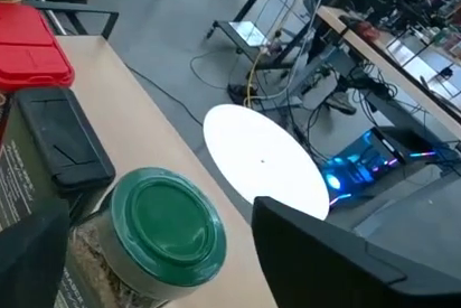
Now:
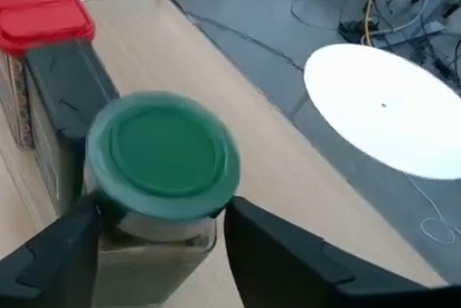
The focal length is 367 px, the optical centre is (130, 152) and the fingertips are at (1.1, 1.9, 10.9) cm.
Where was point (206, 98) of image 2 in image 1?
[145, 143]
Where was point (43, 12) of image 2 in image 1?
[30, 54]
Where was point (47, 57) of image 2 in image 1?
[38, 100]
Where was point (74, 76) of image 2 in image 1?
[63, 123]
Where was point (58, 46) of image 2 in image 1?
[45, 89]
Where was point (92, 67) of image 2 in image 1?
[77, 116]
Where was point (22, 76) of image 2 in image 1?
[3, 109]
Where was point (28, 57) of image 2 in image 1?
[19, 96]
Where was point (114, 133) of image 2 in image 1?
[134, 199]
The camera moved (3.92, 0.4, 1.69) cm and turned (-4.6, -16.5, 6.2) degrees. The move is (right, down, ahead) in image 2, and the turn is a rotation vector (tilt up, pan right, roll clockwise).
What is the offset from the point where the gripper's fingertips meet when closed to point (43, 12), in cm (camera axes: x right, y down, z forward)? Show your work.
In image 1: (30, 54)
Lens distortion: small
With the camera's turn undone = (30, 54) rotated by (4.6, 16.5, -6.2) degrees = (126, 32)
Shift in x = 126 - 43 = 83 px
Pixels from centre = 126 - 130 = -4 px
Depth = (focal length × move right - pixels from centre × move ahead) / shift = (367 × 3.92 - (-4) × 1.69) / 83 = (1438.64 - (-6.76)) / 83 = 1445.4 / 83 = 17.4 cm
Right of the camera = (x - centre x) × depth / focal length = (43 - 130) × 17.4 / 367 = -4.1 cm
Down from the camera = (y - centre y) × depth / focal length = (12 - 152) × 17.4 / 367 = -6.6 cm
Offset = (right, down, depth) - fingertips = (-4.1, -6.6, 17.4) - (1.1, 1.9, 10.9) = (-5.2, -8.5, 6.5) cm
Is that point where the fingertips would close? no
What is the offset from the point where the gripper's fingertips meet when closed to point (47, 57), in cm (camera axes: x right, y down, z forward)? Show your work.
In image 1: (38, 100)
Lens distortion: small
With the camera's turn undone = (38, 100) rotated by (4.6, 16.5, -6.2) degrees = (138, 76)
Shift in x = 138 - 47 = 91 px
Pixels from centre = 138 - 130 = 8 px
Depth = (focal length × move right - pixels from centre × move ahead) / shift = (367 × 3.92 - 8 × 1.69) / 91 = (1438.64 - 13.52) / 91 = 1425.12 / 91 = 15.7 cm
Right of the camera = (x - centre x) × depth / focal length = (47 - 130) × 15.7 / 367 = -3.6 cm
Down from the camera = (y - centre y) × depth / focal length = (57 - 152) × 15.7 / 367 = -4.1 cm
Offset = (right, down, depth) - fingertips = (-3.6, -4.1, 15.7) - (1.1, 1.9, 10.9) = (-4.7, -6.0, 4.8) cm
Is that point where the fingertips would close? no
